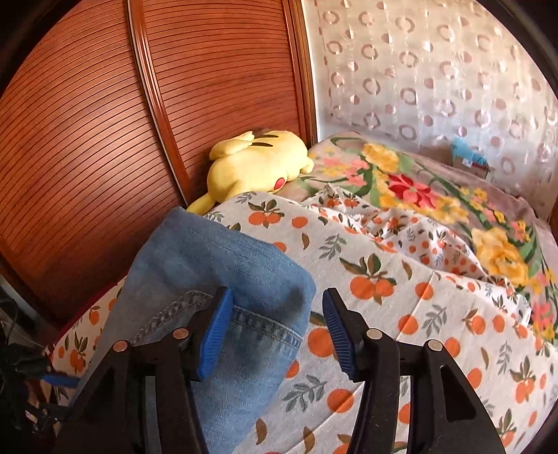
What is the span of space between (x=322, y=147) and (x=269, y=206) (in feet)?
2.536

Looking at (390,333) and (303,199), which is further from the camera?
(303,199)

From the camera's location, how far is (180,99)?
0.510 metres

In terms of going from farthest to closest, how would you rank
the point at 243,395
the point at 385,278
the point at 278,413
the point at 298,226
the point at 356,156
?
the point at 356,156, the point at 298,226, the point at 385,278, the point at 278,413, the point at 243,395

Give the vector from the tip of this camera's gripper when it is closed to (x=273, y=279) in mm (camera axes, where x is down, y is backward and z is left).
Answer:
(-12, 0, 3)

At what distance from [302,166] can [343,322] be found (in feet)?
2.295

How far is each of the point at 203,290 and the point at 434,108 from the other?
187.7 centimetres

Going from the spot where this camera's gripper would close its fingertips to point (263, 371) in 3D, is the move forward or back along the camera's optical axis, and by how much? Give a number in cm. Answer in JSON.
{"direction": "back", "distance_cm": 2.1}

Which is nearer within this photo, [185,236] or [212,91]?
[185,236]

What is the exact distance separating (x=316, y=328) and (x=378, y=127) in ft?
6.242

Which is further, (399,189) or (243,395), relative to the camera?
(399,189)

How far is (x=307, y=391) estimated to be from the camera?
142mm

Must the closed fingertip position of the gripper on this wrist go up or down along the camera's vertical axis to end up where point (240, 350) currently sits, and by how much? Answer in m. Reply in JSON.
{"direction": "down", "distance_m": 0.027}

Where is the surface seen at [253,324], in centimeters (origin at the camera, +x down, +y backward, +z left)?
(4.9, -11.6, 1.3)

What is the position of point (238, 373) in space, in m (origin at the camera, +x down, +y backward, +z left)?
(0.077, -0.104, 0.022)

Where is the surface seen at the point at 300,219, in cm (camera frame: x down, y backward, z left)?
(-2.7, -28.5, -3.2)

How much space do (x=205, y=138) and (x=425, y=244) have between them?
29.77 inches

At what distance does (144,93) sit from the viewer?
0.431m

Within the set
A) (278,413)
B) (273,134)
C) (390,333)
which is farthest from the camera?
(273,134)

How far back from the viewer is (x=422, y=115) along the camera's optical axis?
1.180 metres

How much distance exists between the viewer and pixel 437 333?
0.148 m

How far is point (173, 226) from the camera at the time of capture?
154mm

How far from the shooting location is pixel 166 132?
531mm

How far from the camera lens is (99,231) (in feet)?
1.622

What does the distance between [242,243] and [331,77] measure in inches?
79.71

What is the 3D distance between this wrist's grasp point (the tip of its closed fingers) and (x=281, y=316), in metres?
0.013

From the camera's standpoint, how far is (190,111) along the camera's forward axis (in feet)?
1.827
